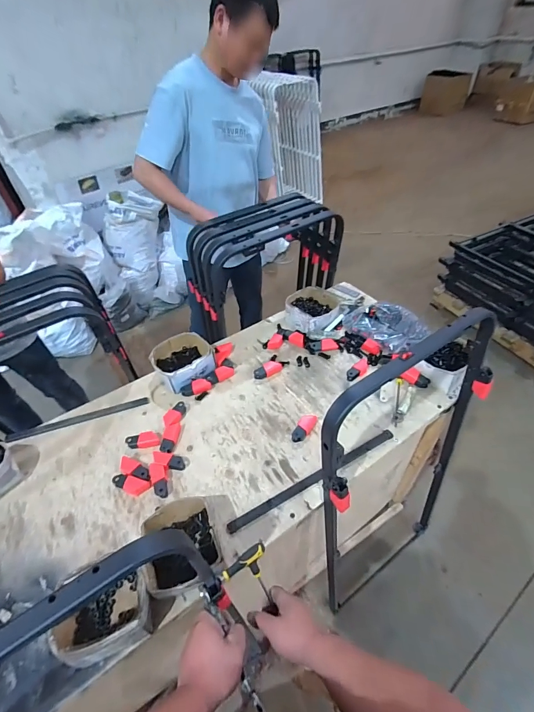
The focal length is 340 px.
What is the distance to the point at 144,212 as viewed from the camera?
2.61m

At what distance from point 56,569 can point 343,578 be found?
1.07 meters

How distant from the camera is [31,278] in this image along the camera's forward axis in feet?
3.17

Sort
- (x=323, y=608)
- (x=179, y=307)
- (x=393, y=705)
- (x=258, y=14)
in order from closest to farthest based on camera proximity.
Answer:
(x=393, y=705), (x=258, y=14), (x=323, y=608), (x=179, y=307)

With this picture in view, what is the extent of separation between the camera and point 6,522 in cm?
79.4

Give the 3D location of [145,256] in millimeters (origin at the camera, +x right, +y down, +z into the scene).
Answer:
(-946, -770, 2681)

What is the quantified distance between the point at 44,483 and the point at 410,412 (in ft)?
3.17

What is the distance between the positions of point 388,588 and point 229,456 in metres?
0.89

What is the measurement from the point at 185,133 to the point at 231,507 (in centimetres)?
121.7

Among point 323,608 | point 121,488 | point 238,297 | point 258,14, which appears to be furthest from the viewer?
point 238,297

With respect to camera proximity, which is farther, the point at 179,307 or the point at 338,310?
the point at 179,307

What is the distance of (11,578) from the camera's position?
71.1cm

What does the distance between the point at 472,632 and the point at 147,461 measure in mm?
1343

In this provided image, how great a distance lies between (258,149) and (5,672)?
67.47 inches

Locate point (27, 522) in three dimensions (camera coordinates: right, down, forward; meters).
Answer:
(-0.548, 0.382, 0.789)

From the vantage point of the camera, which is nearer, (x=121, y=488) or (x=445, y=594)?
(x=121, y=488)

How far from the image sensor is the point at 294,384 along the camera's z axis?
1.05 meters

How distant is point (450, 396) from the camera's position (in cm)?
98.9

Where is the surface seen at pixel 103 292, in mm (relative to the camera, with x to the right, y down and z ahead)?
(-1087, -419, 2293)

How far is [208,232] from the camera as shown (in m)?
1.11

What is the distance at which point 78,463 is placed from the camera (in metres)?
0.89

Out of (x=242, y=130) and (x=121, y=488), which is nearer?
(x=121, y=488)

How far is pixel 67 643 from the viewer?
1.967ft
